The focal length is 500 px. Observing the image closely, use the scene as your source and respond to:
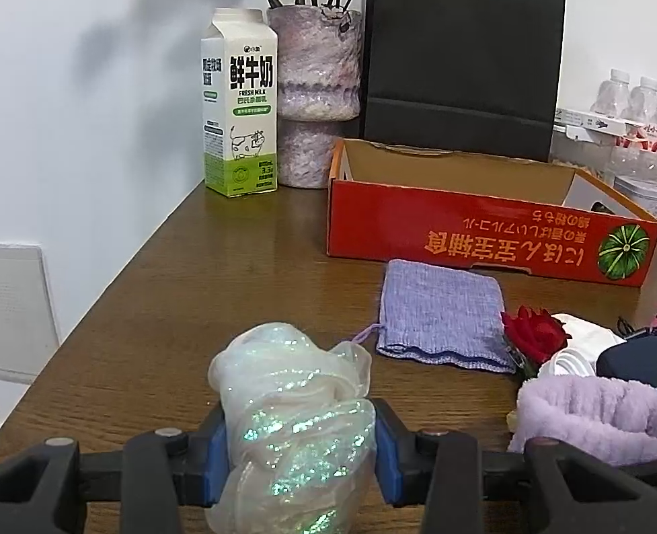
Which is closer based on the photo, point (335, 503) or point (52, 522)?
point (52, 522)

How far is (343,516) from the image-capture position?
4.59 inches

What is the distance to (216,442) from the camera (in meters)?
0.112

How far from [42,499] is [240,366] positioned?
0.244ft

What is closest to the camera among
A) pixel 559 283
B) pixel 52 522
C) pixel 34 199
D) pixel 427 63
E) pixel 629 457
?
pixel 52 522

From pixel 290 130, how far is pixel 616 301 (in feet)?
1.452

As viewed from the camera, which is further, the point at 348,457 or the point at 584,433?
the point at 584,433

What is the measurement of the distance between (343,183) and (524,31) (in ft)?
1.210

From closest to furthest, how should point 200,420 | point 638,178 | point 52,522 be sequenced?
point 52,522 < point 200,420 < point 638,178

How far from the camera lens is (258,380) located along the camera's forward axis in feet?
0.428

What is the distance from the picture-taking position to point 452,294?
1.287 ft

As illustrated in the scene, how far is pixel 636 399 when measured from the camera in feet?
0.627

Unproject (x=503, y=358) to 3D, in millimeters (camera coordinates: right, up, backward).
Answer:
(112, -57, -302)

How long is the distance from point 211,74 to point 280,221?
8.27 inches

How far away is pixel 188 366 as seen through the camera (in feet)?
0.961

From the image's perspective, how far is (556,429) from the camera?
185 millimetres

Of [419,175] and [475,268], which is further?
[419,175]

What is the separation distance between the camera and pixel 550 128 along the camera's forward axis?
61.3cm

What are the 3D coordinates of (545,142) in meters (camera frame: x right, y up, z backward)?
(0.294, 0.170, -0.622)

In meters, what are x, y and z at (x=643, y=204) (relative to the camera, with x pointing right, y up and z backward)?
(0.462, 0.096, -0.629)

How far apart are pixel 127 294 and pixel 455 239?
0.281 metres

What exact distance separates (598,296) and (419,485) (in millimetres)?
397

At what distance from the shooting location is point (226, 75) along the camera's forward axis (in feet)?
1.802
